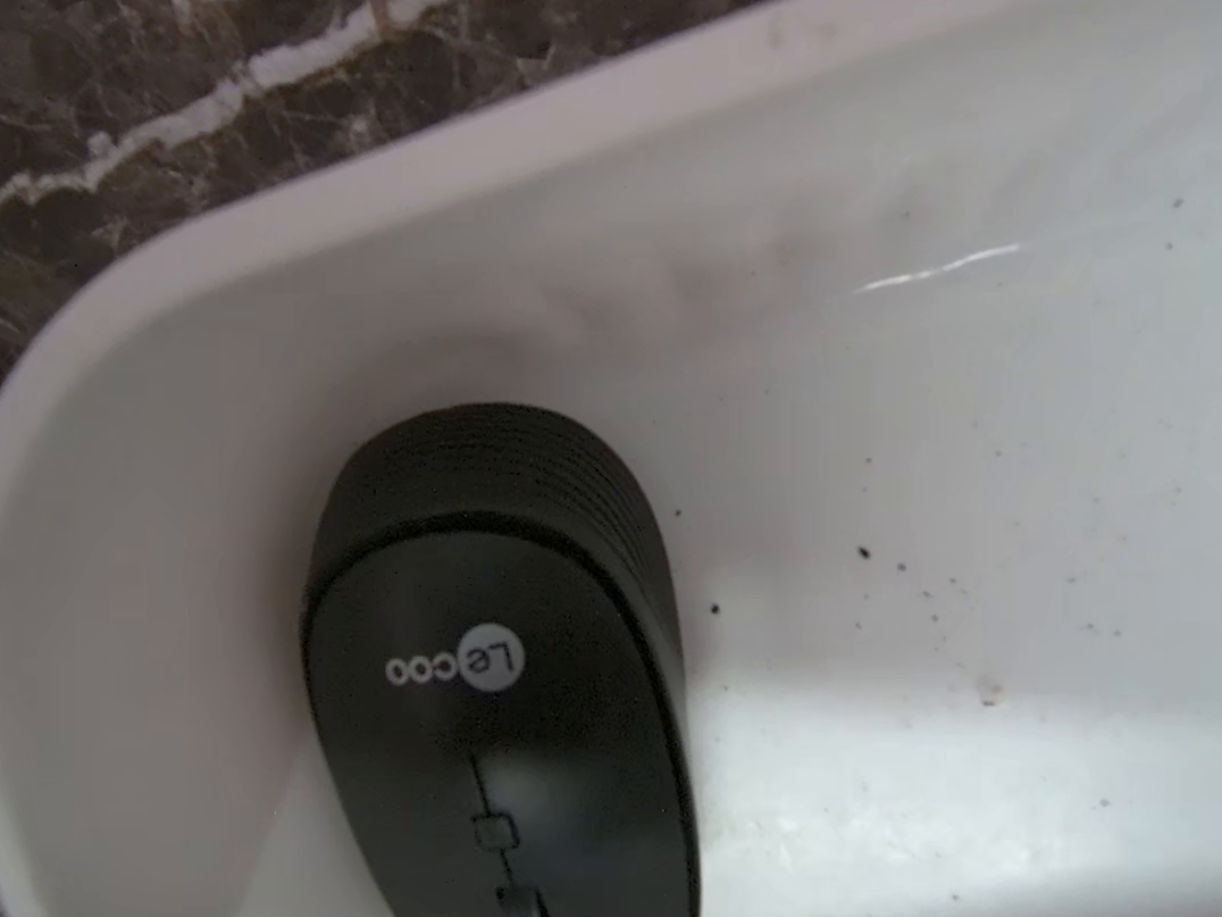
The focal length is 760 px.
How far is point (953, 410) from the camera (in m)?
0.119
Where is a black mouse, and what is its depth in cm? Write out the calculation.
Location: (492, 660)
Edge pixels: (315, 721), (682, 687)
Size in the image = sqrt((682 - 315)^2 + (721 - 687)^2) = 369 px
Real size ≈ 5.3 cm
Distance from the camera = focal length * real size / size in the image = 760 * 5.3 / 369 = 10.9 cm
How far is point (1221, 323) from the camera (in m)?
0.111
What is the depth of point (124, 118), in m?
0.132
